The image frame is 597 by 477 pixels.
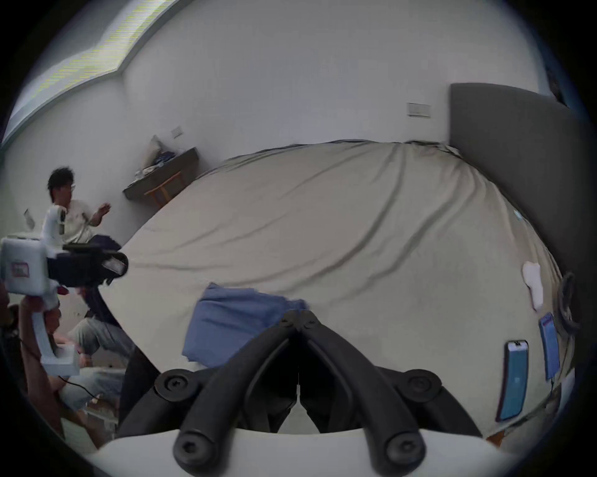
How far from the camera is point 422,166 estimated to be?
667mm

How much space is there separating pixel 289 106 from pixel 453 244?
1.333 meters

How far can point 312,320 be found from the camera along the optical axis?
0.299 ft

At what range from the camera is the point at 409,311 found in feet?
0.849

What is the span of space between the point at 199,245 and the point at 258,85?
1.274 metres

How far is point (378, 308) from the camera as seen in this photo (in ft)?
0.922

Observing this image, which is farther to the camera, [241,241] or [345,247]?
[241,241]

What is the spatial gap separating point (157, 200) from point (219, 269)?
5.218ft

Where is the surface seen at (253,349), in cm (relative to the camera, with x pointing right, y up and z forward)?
(-2.0, -5.0, 6.8)

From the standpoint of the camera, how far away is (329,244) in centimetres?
42.4

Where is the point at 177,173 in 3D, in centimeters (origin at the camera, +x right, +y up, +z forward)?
(-112.8, 61.6, 133.3)

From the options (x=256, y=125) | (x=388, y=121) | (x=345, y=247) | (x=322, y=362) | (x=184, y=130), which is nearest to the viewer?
(x=322, y=362)

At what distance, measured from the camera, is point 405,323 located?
0.806 ft

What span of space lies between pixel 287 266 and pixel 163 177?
1541 mm

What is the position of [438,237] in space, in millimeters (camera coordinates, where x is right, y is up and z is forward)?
(357, 4, 358)

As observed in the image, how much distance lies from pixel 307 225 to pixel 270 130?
116.0 cm

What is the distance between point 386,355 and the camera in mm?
216

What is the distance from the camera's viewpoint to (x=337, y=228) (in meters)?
0.463

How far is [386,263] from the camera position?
347 mm

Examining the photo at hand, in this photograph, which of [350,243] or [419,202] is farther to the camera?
[419,202]

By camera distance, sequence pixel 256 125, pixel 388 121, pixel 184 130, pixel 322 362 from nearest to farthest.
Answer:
pixel 322 362 → pixel 388 121 → pixel 256 125 → pixel 184 130

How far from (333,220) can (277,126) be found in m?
1.139

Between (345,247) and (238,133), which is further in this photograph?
(238,133)
